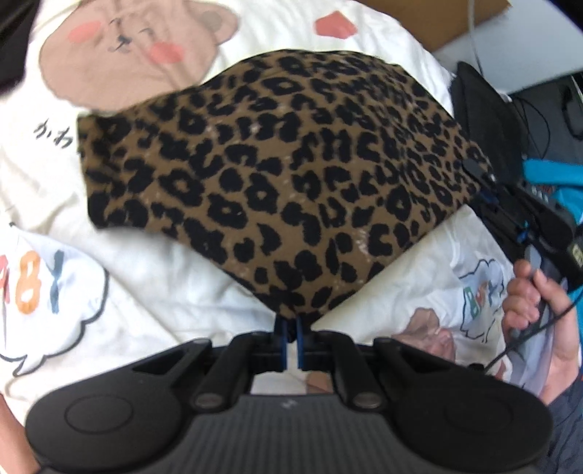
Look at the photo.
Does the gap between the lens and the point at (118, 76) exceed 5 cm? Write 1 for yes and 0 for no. 1
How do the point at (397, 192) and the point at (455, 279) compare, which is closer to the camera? The point at (397, 192).
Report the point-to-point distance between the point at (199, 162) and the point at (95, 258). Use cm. 8.7 cm.
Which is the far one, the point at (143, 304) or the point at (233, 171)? The point at (233, 171).
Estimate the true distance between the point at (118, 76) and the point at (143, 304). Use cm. 16.0 cm.
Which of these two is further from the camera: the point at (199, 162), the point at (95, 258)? The point at (199, 162).
